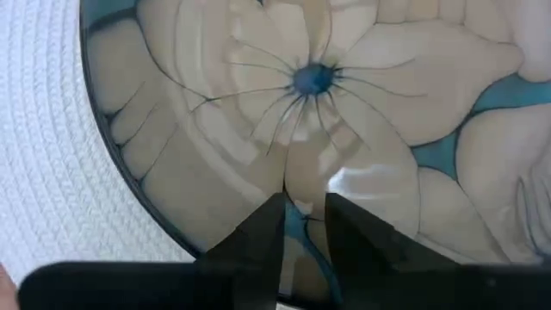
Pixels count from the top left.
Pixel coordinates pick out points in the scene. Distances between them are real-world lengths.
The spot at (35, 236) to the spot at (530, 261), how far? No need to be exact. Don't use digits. twenty centimetres
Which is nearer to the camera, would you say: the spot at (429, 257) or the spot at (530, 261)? the spot at (429, 257)
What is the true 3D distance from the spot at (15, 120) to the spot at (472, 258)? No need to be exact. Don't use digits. twenty centimetres
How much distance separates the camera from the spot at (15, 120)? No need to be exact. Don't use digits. twelve centimetres
